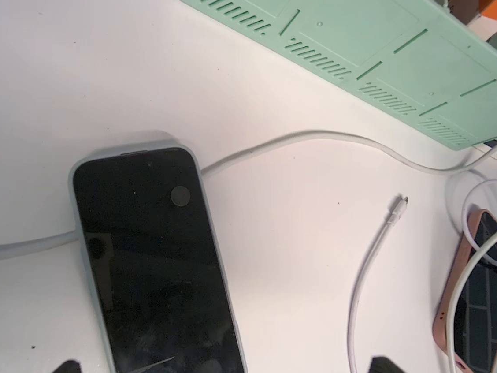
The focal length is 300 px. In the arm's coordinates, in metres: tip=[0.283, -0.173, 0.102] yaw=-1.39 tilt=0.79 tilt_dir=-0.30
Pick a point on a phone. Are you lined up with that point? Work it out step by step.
Phone: at (145, 225)
Where the gripper would land if lowered vertically: (167, 318)
Error right in the image ≈ -0.016 m
Error up in the image ≈ 0.047 m
Image right, in the arm's axes = (cos(yaw), sin(yaw)) = (cos(-1.39), sin(-1.39)) = (0.180, -0.984)
Image up, in the arm's axes = (-sin(yaw), cos(yaw)) = (0.984, 0.180)
Move = error right * image right + error up * image up = -0.016 * (0.180, -0.984) + 0.047 * (0.984, 0.180) = (0.043, 0.024) m
Goal = tip + move = (0.283, -0.173) + (0.043, 0.024) = (0.326, -0.149) m
Distance to move = sqrt(0.043^2 + 0.024^2) = 0.049 m
Lined up (within 0.02 m)? 0.049 >= 0.02, so no
